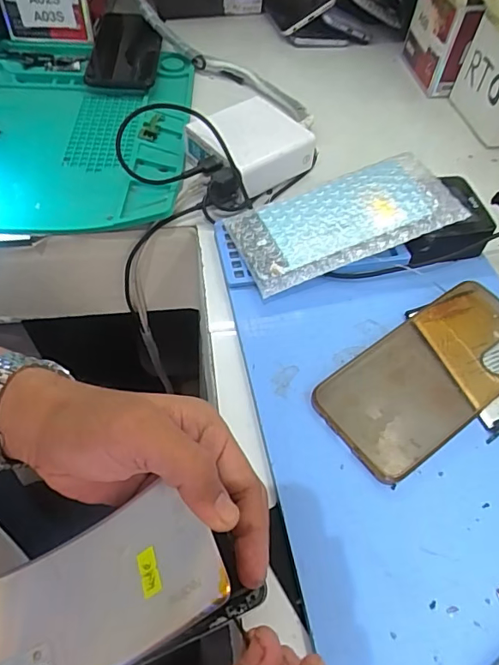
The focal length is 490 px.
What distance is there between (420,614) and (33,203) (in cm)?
41.9

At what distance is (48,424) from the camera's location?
23.8 centimetres

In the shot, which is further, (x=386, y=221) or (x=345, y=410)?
(x=386, y=221)

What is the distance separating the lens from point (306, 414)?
0.322 meters

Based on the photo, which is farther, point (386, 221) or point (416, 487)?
point (386, 221)

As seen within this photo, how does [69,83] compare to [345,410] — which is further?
[69,83]

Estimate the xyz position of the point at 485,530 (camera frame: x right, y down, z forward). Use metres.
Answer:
(0.140, 0.117, 0.291)

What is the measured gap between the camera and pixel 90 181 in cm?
45.1

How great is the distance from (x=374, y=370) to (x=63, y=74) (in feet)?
1.508

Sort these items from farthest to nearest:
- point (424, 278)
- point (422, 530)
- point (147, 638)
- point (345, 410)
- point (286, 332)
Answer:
1. point (424, 278)
2. point (286, 332)
3. point (345, 410)
4. point (422, 530)
5. point (147, 638)

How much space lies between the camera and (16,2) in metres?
0.535

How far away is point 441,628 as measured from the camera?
259mm

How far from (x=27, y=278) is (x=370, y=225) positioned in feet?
1.007

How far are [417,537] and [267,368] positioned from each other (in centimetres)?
13.9

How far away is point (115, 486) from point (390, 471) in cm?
16.5

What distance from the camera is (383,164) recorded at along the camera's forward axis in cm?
41.6

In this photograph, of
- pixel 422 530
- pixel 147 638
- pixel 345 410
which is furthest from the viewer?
pixel 345 410

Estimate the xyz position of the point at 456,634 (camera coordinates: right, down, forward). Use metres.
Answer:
(0.109, 0.159, 0.258)

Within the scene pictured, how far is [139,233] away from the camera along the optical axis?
1.374 feet

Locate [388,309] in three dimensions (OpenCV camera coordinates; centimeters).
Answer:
(10.7, -1.7, 37.7)

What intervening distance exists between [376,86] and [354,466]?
1.588ft

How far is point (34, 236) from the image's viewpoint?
41.0 centimetres

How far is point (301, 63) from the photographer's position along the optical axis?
2.019 ft
